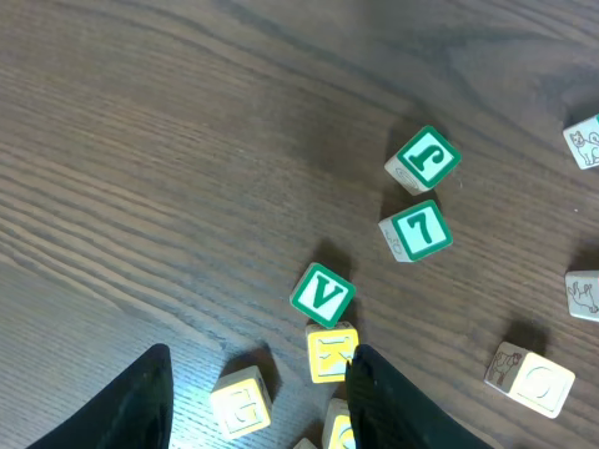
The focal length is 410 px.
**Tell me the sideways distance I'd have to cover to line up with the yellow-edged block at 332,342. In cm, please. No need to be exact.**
Right 5 centimeters

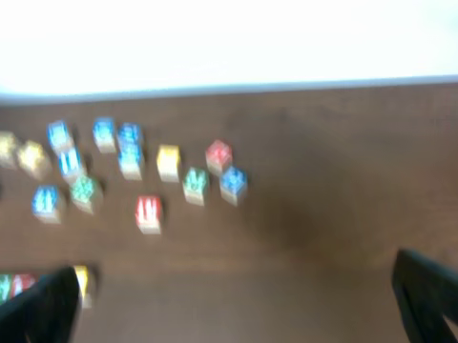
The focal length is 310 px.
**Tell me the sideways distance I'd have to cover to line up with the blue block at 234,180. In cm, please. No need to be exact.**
Right 1 centimeter

